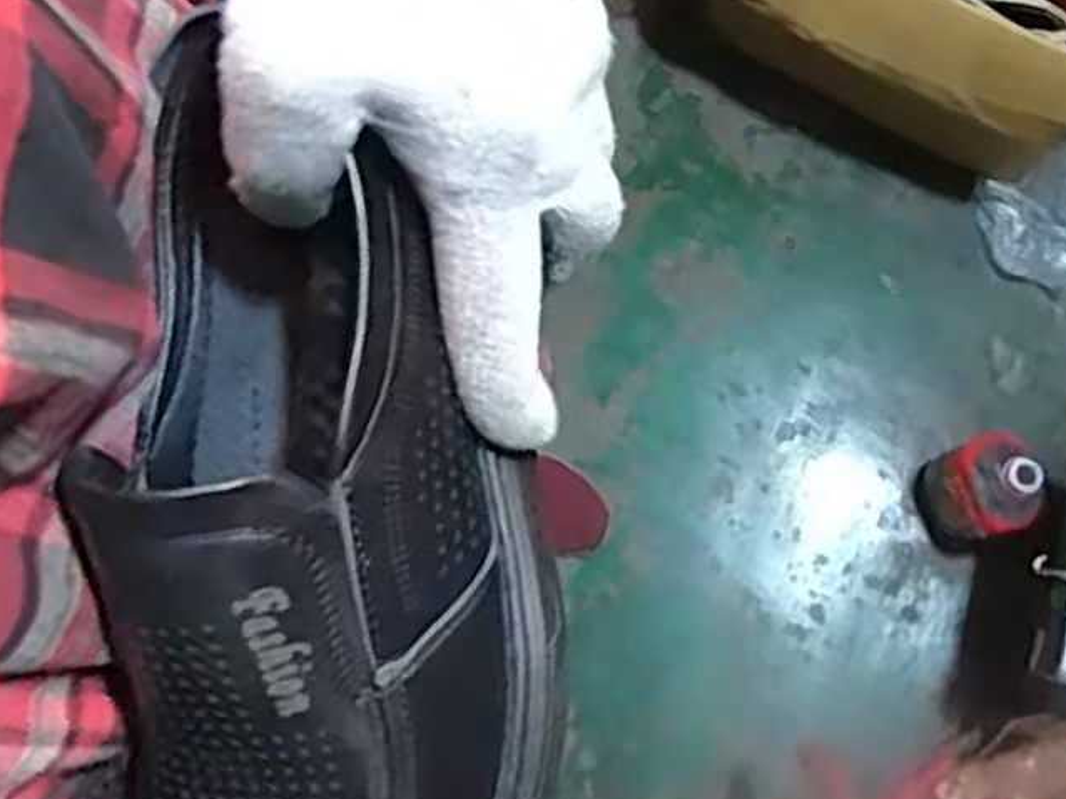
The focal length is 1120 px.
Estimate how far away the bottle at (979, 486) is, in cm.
112.2
